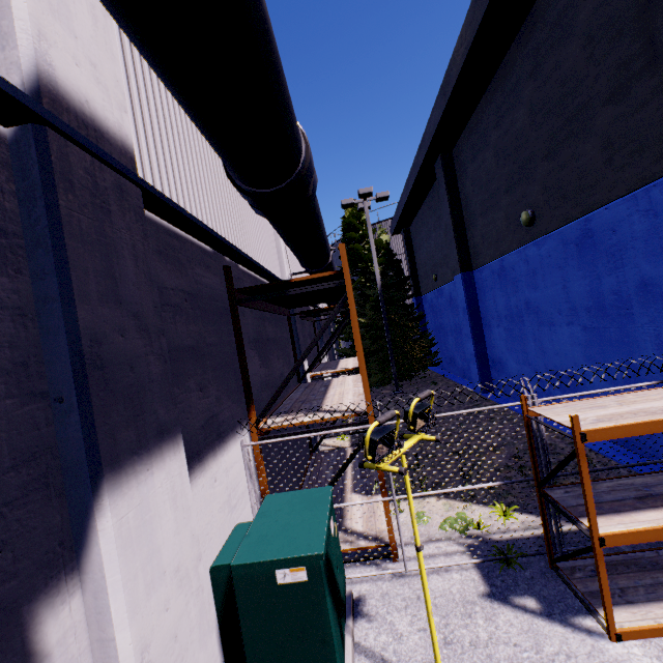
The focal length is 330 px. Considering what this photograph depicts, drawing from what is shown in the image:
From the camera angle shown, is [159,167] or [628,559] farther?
[628,559]

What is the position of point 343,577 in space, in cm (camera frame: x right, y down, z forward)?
(15, 301, 406)

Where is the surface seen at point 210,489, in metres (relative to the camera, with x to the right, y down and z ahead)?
(-1.33, 1.74, 3.65)

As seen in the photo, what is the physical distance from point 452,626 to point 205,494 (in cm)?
316

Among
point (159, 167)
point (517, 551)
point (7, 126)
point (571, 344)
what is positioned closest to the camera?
point (7, 126)

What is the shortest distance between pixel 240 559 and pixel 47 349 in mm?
2451

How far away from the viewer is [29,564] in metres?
1.70

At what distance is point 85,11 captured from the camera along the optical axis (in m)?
2.56

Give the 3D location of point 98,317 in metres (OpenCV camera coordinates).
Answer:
(-1.52, -0.09, 2.17)

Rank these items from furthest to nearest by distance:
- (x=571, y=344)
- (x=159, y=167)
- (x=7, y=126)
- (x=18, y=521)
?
(x=571, y=344) > (x=159, y=167) > (x=7, y=126) > (x=18, y=521)

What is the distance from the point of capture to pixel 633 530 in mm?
3293

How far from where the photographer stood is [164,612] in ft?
7.55

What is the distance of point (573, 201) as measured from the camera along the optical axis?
7312 millimetres

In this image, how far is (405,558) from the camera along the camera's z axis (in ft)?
15.0

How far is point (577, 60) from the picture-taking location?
655cm

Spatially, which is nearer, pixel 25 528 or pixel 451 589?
pixel 25 528

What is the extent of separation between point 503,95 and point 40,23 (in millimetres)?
10825

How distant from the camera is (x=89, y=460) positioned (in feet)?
6.42

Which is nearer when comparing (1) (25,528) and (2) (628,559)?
(1) (25,528)

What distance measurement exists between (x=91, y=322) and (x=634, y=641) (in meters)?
5.61

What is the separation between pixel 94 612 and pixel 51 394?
4.30ft

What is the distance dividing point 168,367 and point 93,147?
5.59 feet

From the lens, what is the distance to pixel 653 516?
136 inches
